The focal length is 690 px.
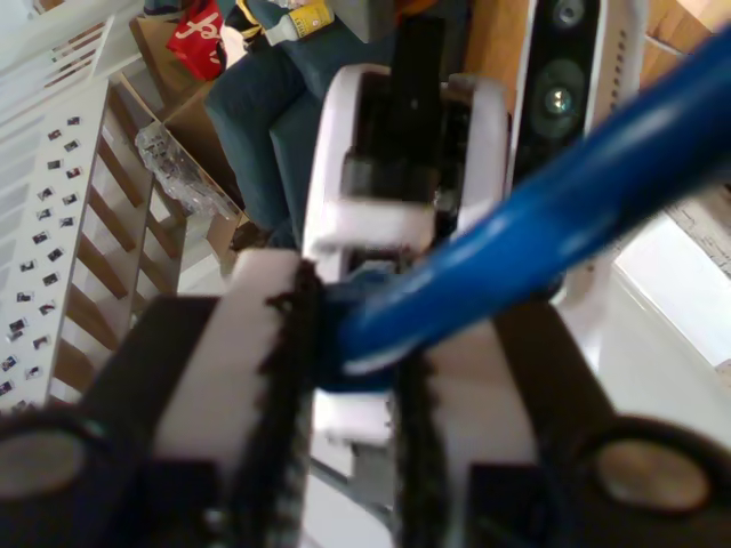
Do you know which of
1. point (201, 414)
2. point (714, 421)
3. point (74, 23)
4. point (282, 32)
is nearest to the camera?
point (201, 414)

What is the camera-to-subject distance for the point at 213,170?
3231mm

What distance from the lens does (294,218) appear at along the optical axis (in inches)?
91.61

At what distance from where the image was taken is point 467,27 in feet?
7.477

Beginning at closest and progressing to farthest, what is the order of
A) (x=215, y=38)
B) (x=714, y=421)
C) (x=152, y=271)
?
(x=714, y=421) < (x=215, y=38) < (x=152, y=271)

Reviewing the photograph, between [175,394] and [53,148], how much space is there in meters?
3.585

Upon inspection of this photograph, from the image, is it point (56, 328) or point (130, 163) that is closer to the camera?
point (56, 328)

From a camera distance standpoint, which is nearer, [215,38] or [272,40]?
[272,40]

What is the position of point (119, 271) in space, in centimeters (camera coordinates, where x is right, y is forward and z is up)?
(-145.7, 400.7, 0.1)

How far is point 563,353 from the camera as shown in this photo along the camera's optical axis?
0.268 feet

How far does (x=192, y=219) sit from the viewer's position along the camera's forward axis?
197.53 inches

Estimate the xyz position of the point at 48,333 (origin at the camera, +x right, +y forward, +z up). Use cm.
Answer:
(-137.4, 296.3, -26.5)

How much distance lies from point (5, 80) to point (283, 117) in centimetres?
217.6

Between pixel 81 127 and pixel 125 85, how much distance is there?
436 mm

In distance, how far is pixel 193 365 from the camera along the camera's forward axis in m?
0.077

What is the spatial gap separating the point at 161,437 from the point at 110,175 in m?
3.959

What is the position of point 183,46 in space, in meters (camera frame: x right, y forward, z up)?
(-0.797, 2.933, 0.943)

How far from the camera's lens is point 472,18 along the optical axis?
90.04 inches

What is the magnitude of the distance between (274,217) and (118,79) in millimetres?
1852

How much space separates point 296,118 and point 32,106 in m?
2.029

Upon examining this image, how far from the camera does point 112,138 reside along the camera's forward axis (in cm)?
370.2

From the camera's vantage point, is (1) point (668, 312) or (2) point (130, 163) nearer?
(1) point (668, 312)

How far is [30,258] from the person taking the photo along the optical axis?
3058mm
